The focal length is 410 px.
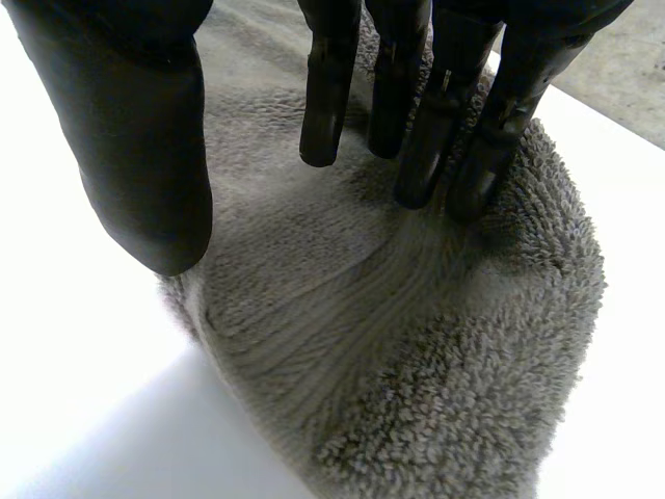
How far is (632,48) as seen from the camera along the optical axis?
0.525m

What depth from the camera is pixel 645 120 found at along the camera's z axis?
539 millimetres

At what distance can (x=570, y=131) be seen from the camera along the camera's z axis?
0.508m

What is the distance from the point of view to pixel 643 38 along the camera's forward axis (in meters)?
0.514

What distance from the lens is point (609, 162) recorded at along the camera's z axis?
18.91 inches

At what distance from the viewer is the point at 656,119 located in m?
0.533
